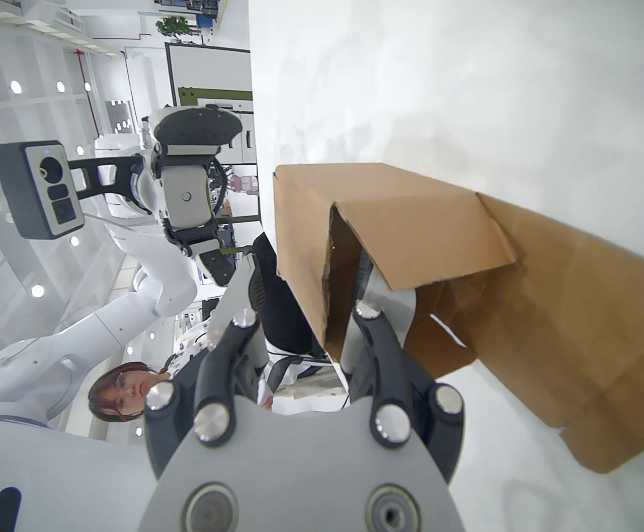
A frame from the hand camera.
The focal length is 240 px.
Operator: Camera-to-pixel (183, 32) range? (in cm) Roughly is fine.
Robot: 402
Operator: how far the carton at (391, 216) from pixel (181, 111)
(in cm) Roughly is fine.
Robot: 14
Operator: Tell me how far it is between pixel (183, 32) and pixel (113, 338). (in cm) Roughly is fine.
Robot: 583
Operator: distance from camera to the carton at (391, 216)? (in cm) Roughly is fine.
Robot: 9
